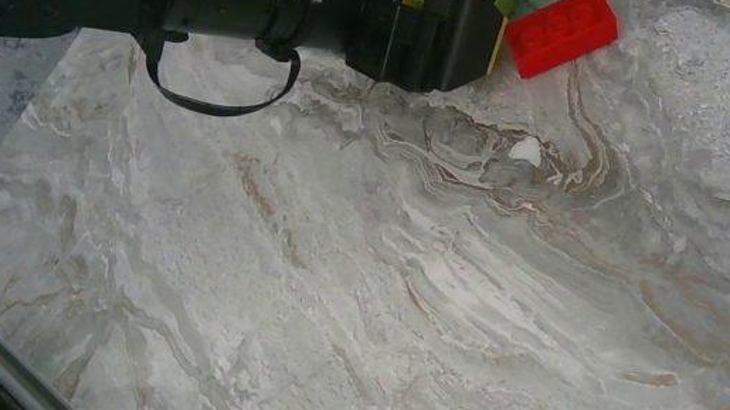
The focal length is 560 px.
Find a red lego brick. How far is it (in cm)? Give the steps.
Position in the image: (566, 30)
Edges: (512, 53), (612, 9)
Size in pixels = sqrt((612 - 512)**2 + (53 - 9)**2) = 109 px
Physical size ~ 6.5 cm
Depth = focal length * physical size / size in pixels = 560 * 6.5 / 109 = 33.4 cm
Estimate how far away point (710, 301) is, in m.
0.274
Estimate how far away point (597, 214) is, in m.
0.310
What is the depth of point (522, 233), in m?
0.323
